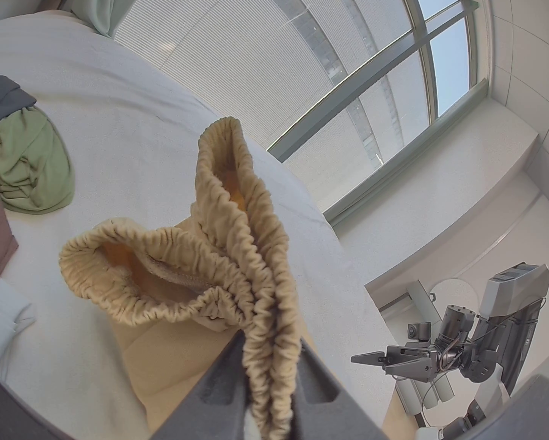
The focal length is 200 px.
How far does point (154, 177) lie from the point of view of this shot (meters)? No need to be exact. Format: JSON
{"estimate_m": 0.29}
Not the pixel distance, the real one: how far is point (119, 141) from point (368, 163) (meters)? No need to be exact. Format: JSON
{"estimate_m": 2.11}
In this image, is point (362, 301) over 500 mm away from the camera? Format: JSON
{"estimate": true}
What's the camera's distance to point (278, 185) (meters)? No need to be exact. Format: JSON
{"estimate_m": 0.91}
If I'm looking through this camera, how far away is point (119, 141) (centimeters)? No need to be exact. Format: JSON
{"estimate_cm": 26}
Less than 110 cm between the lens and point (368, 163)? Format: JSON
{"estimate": false}
